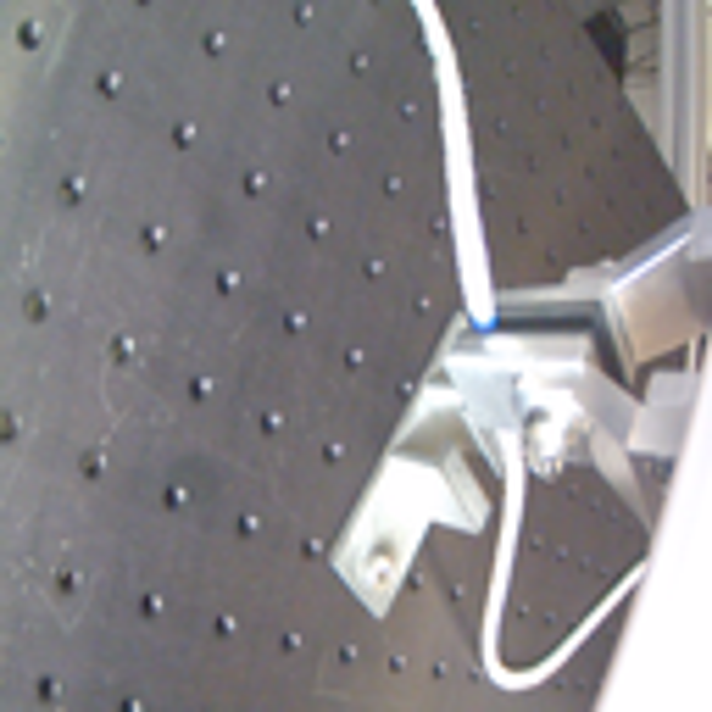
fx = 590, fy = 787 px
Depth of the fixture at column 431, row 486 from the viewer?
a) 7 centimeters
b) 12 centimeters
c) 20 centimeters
c
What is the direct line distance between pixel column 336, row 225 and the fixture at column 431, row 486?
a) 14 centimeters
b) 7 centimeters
b
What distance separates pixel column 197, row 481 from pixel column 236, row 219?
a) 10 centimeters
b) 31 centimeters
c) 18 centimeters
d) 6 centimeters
d
